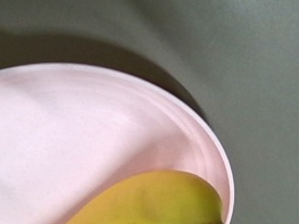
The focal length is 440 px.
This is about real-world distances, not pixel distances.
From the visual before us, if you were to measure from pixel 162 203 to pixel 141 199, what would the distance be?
0.57 inches

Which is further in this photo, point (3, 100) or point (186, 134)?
point (186, 134)

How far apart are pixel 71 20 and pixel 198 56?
7.2 cm

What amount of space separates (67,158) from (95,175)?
21 millimetres

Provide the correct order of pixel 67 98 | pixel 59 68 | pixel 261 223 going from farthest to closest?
pixel 261 223
pixel 67 98
pixel 59 68

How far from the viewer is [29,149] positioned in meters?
0.266

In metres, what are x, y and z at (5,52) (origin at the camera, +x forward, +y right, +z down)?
(0.243, -0.075, -0.032)

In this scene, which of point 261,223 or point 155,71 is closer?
point 155,71

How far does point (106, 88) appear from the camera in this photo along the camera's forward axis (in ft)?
0.799

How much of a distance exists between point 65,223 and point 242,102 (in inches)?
5.44

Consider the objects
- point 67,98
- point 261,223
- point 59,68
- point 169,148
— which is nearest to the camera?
point 59,68

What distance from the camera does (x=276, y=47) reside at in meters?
0.248

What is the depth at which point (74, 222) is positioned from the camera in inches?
10.58

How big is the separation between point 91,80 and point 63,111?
2.7 centimetres

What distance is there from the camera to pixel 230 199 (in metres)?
0.271

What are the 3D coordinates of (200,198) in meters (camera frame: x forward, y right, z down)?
(0.224, 0.026, 0.044)

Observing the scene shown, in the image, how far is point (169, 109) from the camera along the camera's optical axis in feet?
0.827

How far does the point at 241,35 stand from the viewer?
244 millimetres

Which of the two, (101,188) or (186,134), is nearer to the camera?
(186,134)

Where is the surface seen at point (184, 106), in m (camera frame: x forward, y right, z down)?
(0.243, 0.020, -0.003)

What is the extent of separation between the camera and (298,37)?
0.246 metres

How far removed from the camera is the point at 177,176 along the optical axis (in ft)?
0.780

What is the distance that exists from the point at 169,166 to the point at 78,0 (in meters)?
0.113
